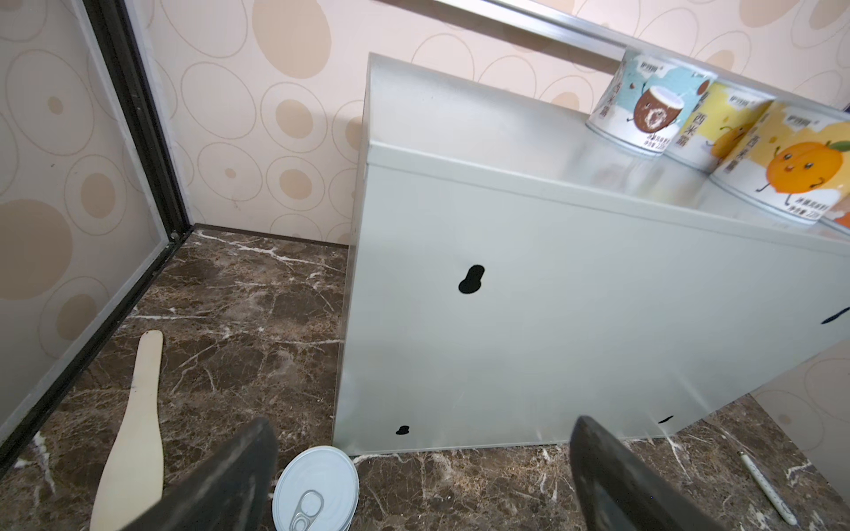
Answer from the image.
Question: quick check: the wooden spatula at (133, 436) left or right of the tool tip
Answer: left

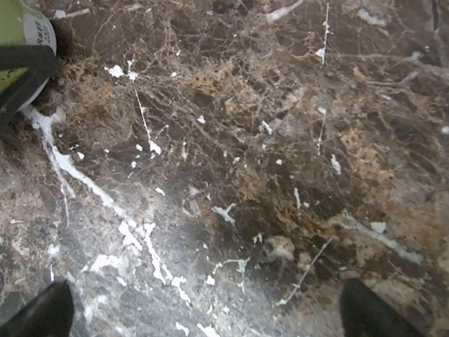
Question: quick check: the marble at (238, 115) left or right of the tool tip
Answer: right

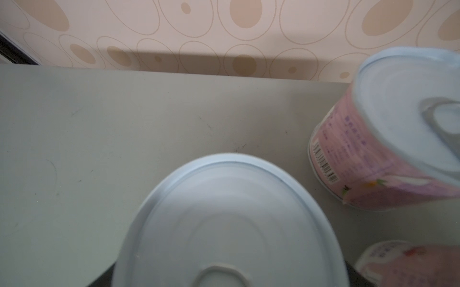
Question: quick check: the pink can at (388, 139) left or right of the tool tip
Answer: right

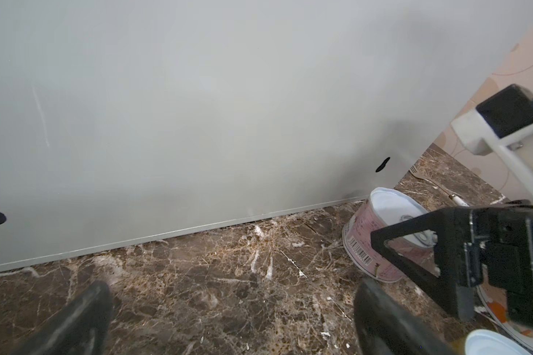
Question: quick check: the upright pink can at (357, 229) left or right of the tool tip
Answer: right

